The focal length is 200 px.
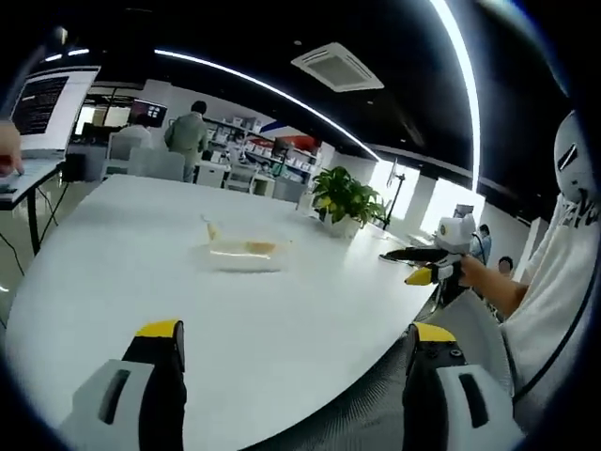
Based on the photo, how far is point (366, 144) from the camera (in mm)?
5586

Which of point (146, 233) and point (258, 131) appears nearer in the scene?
point (146, 233)

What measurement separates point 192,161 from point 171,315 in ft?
8.438

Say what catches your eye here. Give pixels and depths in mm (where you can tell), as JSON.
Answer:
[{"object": "white table", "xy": [141, 282], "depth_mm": 240}, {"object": "clear plastic food container", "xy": [242, 249]}, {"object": "potted plant", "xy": [346, 202], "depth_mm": 890}]

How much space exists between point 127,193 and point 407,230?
5.998m

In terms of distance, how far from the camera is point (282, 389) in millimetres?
176

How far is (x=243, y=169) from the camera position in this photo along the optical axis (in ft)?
10.440

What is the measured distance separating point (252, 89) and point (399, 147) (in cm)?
441.6

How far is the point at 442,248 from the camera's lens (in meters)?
0.326

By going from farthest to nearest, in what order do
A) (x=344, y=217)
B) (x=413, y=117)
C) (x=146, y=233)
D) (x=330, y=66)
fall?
(x=413, y=117)
(x=330, y=66)
(x=344, y=217)
(x=146, y=233)

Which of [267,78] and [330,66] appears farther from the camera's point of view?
[267,78]

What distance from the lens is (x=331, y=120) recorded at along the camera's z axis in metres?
4.797

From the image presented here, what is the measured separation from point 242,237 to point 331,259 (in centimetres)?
29.2

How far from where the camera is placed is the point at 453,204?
4155 mm

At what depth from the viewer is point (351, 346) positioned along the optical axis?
0.281m

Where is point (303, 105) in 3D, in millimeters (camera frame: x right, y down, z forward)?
(186, -3200, 4267)

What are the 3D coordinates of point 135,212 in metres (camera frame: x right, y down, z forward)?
(-0.471, -0.059, 0.440)

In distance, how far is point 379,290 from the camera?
0.522 meters
